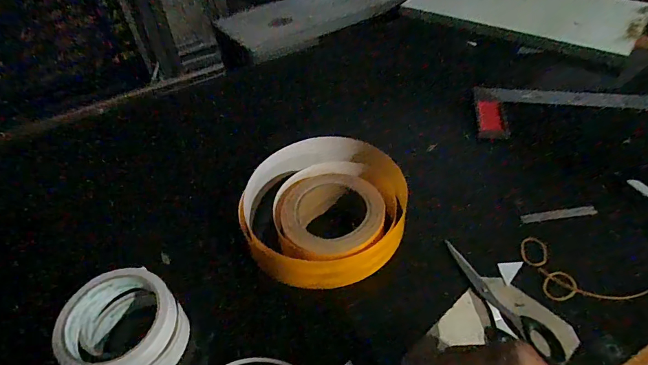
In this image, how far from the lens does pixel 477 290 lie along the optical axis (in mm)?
410

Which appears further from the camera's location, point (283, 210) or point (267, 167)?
point (267, 167)

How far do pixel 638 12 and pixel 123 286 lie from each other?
110.4 cm

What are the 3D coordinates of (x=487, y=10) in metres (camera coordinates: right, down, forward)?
(0.409, -0.429, 0.989)

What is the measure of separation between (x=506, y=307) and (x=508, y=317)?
0.011 m

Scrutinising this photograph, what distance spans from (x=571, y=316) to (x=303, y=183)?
1.003ft

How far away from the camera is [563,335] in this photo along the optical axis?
37.2 cm

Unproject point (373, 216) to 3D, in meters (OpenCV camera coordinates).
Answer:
(0.054, 0.037, 0.431)

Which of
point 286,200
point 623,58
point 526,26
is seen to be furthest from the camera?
point 526,26

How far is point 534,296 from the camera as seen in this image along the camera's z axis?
406 millimetres

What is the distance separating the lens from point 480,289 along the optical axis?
1.340 ft

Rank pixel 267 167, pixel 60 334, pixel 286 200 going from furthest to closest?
pixel 267 167, pixel 286 200, pixel 60 334

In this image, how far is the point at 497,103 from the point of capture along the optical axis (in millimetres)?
613

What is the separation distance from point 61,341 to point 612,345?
1.616ft

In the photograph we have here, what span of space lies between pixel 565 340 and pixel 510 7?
2.745 ft

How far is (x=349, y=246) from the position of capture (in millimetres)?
417

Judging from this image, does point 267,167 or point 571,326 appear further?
point 267,167

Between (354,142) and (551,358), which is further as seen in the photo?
(354,142)

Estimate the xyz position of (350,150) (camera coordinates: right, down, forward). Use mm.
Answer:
(35, -43, 526)

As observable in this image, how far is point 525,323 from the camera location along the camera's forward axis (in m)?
0.381

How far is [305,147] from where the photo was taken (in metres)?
0.524

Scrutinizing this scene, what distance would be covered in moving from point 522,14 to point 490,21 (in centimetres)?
7.8

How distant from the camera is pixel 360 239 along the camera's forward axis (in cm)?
42.0
